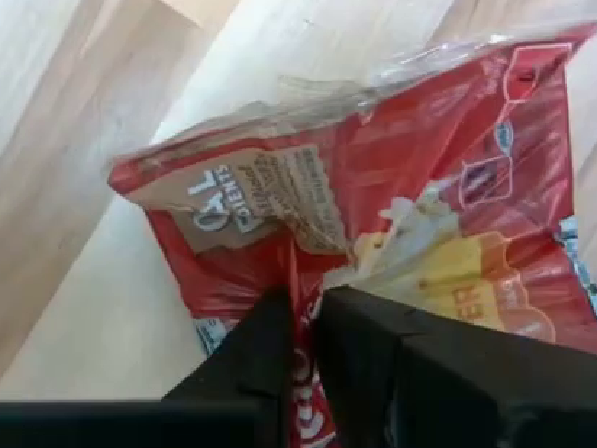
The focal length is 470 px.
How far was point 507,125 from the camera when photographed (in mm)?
117

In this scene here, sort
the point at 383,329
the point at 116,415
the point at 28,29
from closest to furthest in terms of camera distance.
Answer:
the point at 116,415 < the point at 383,329 < the point at 28,29

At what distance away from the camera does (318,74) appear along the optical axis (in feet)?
0.38

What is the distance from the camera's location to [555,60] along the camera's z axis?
0.385 feet

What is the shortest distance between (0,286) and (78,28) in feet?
0.21

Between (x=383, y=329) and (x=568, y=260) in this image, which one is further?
(x=568, y=260)

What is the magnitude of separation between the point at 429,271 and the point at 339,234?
0.03 m

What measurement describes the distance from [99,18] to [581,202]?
131 millimetres

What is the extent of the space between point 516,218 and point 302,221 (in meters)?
0.05

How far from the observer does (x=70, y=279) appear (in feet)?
0.36

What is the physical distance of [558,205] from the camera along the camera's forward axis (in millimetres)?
121

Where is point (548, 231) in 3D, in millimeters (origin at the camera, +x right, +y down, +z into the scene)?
(62, 2, 121)

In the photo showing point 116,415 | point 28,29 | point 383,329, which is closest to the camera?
point 116,415

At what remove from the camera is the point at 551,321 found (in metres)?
0.12

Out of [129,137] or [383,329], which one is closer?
[383,329]

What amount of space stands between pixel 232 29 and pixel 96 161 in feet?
0.15

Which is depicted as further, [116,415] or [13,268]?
[13,268]

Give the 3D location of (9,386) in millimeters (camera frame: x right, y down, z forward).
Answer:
(-70, 40, 107)

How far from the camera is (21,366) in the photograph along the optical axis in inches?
4.24

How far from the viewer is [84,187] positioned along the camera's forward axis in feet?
0.35

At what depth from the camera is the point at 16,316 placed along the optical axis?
10.7cm

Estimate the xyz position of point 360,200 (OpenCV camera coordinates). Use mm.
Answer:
(14, -5, 109)

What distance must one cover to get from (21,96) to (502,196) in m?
0.12
